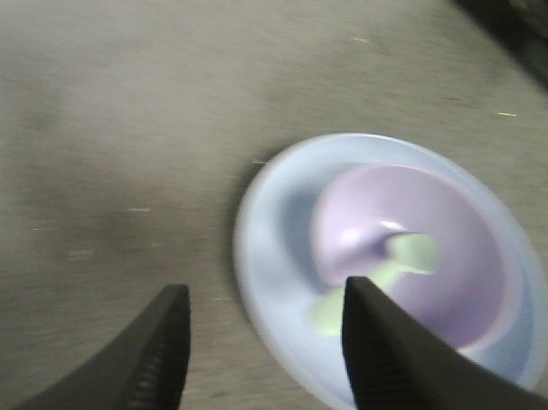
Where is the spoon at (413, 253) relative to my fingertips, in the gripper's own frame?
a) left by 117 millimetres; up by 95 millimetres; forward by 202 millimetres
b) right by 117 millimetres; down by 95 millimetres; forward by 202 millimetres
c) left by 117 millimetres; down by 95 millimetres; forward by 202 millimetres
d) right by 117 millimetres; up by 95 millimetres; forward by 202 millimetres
b)
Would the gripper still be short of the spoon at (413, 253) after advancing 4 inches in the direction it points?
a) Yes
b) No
a)
